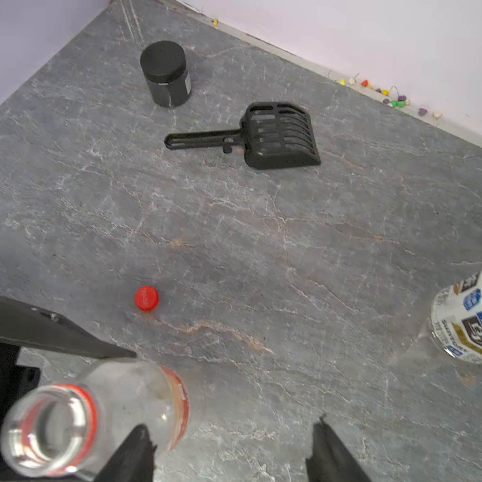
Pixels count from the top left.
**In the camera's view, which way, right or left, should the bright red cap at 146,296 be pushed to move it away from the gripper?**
left

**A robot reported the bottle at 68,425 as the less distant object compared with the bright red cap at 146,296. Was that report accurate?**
yes

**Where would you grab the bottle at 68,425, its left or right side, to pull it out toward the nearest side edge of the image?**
left

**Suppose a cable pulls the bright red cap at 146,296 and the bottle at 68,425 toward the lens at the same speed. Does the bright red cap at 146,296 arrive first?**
no

